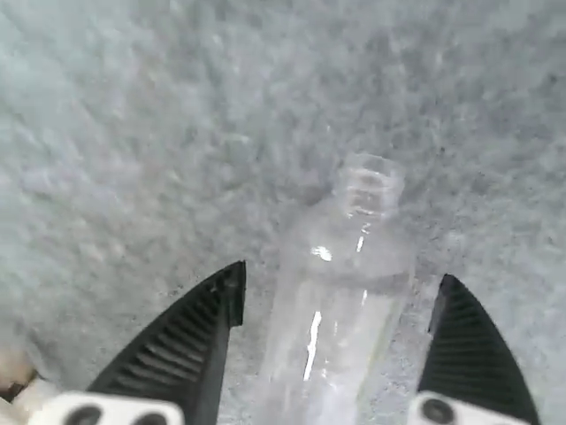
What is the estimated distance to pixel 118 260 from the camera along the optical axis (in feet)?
0.55

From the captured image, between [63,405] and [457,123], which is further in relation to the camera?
[457,123]

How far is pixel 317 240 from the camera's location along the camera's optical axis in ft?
0.48

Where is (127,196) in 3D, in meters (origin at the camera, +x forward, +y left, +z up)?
(0.153, 0.062, 0.007)

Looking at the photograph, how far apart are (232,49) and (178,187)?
2.11 inches

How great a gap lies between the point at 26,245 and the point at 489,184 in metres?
0.18

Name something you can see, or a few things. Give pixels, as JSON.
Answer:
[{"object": "clear bottle", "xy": [336, 292]}]

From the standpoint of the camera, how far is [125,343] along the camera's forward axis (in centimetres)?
18.7

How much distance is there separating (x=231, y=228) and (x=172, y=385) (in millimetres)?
78

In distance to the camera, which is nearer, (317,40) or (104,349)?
(317,40)

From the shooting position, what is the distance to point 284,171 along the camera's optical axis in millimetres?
144

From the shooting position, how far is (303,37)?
125 millimetres

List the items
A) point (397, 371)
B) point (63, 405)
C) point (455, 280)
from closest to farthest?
point (63, 405) < point (455, 280) < point (397, 371)

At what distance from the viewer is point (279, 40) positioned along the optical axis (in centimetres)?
12.6

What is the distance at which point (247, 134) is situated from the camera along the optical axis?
140 millimetres

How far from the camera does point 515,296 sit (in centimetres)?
15.9

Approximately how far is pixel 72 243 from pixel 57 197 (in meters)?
0.02

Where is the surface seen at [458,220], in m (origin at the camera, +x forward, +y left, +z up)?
(0.147, -0.062, -0.003)
